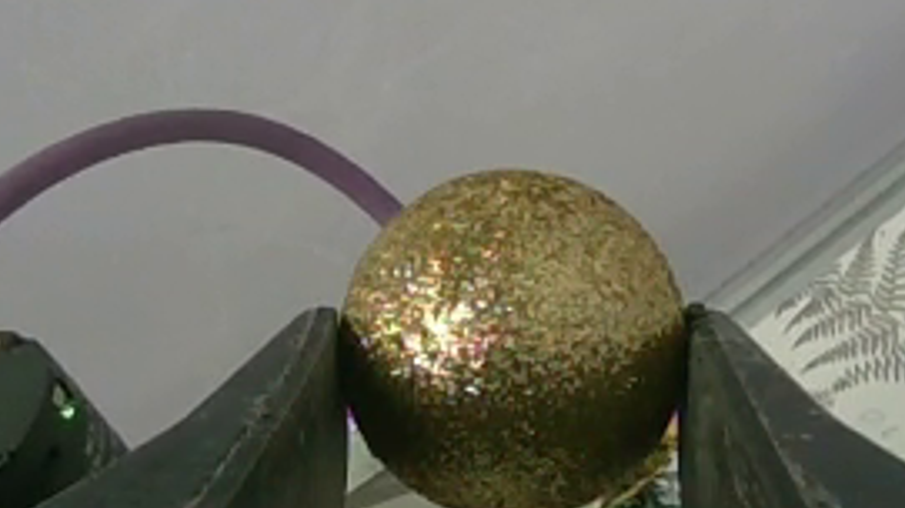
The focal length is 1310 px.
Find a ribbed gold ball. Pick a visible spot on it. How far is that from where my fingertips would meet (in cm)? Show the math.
Where the fingertips would meet: pixel (505, 349), depth ≈ 14.9 cm
Ribbed gold ball: pixel (512, 362), depth ≈ 12.9 cm
Forward = object depth - fingertip depth = 12.9 - 14.9 = -2.0 cm
Right of the fingertips ≈ 0.1 cm
Down from the fingertips ≈ -0.1 cm
Total distance = √(forward² + right² + down²) = √((-2.0)² + 0.1² + (-0.1)²) = 2.0 cm
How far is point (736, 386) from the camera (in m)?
0.12
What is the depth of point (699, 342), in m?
0.13
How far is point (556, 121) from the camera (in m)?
0.71
